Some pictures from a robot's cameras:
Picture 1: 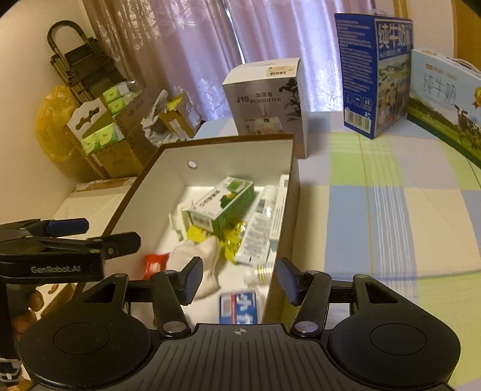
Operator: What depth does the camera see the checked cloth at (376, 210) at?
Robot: 32.0 cm.
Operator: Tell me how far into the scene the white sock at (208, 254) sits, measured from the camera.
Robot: 30.2 cm.
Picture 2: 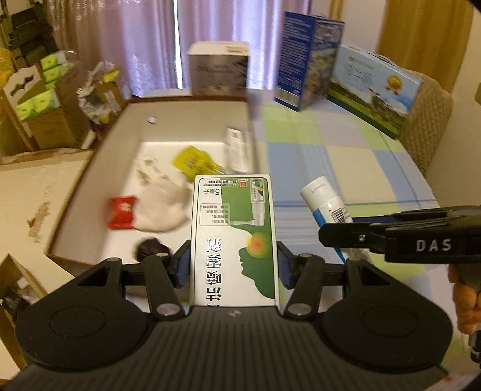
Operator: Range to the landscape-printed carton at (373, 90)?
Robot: 51.5 cm.
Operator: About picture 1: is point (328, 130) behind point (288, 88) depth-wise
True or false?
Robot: True.
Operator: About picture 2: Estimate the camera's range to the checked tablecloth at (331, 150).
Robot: 48.9 cm.
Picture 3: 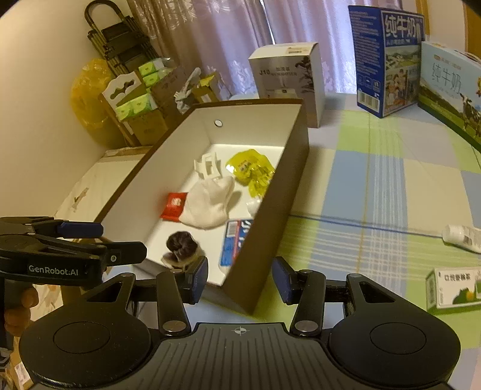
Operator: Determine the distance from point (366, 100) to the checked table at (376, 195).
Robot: 29.2 cm.
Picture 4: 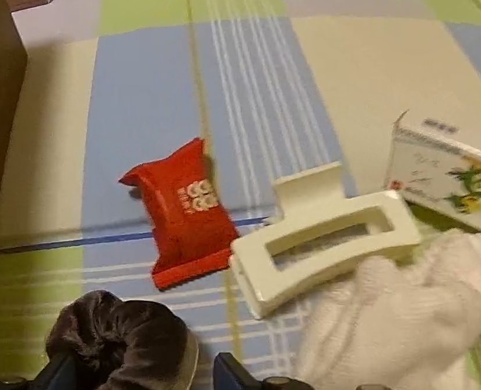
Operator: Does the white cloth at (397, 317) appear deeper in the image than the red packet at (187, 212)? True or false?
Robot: False.
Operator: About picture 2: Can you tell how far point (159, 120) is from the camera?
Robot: 43.5 cm.
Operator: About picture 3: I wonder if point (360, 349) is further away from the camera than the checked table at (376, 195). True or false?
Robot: False.
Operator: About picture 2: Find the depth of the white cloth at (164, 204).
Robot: 33.2 cm.
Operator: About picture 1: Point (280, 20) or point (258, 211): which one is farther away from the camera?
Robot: Point (280, 20).
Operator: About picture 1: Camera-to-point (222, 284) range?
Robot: 31.2 cm.
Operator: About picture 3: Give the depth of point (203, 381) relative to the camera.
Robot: 3.8 cm.
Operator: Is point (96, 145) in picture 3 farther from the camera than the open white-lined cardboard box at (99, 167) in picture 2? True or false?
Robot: True.
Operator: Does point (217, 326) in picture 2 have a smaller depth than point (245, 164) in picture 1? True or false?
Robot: True.
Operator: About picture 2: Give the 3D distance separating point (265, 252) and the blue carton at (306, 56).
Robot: 52.3 cm.
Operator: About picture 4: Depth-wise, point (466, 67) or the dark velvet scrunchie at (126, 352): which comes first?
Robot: The dark velvet scrunchie at (126, 352).
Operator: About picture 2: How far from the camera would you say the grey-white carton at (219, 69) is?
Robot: 42.8 cm.
